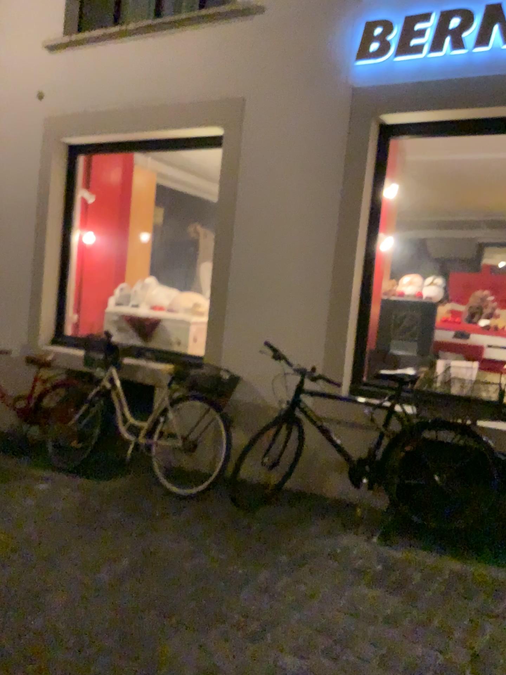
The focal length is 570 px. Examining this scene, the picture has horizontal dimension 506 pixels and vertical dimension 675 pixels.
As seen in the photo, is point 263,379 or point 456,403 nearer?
point 456,403

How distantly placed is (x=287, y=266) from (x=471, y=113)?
5.05 ft

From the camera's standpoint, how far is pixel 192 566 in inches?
117

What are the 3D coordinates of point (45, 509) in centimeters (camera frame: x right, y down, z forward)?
(-137, 118, 373)

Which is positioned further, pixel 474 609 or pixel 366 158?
pixel 366 158

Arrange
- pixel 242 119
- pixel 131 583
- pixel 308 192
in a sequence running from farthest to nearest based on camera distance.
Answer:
pixel 242 119, pixel 308 192, pixel 131 583

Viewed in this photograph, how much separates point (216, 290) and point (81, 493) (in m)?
1.78

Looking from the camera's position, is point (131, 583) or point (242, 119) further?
point (242, 119)

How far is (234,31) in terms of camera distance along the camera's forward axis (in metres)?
4.32

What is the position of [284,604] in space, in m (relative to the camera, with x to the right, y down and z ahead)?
(0.15, 1.27, 2.62)

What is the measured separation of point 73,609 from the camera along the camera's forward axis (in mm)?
2547

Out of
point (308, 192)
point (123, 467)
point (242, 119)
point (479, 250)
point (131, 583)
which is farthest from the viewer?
point (123, 467)

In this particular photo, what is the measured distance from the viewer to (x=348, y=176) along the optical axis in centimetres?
387

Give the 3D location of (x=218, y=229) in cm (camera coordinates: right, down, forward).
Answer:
(-25, -77, 433)

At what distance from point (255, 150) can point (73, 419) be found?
255 centimetres

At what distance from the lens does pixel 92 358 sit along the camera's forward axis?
4711 mm

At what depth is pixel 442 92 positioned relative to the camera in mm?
3592

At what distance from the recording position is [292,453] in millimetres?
3973

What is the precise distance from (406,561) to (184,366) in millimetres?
2189

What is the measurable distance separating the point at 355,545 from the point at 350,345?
127cm

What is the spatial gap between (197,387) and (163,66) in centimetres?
266

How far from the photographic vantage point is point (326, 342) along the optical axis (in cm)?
398

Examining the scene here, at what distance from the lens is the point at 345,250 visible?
3.88 meters
